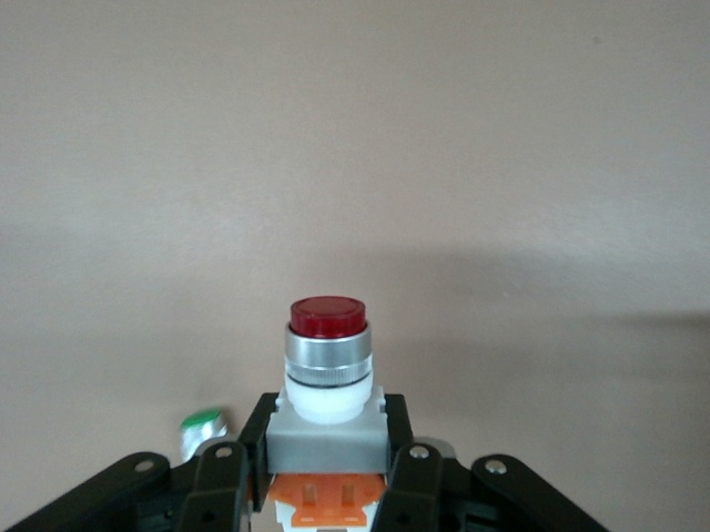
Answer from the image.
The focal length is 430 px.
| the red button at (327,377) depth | 12.6 cm |
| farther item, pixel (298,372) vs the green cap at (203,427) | The green cap at (203,427) |
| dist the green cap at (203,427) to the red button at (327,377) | 18.3 cm |
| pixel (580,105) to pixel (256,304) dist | 25.6 cm |
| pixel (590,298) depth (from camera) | 29.6 cm |
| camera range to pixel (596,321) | 29.7 cm |
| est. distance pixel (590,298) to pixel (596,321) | 1.7 cm |
